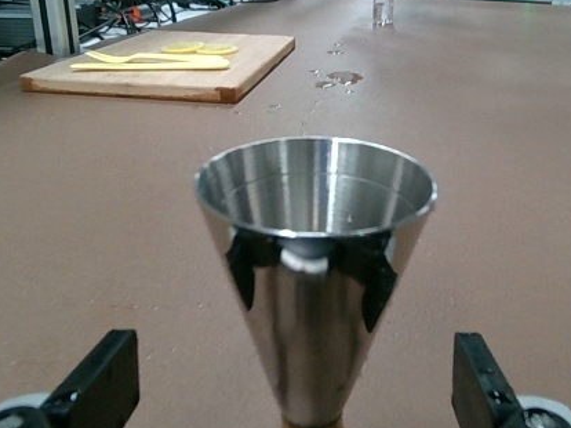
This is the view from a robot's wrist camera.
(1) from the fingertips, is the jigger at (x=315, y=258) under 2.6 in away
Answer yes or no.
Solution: no
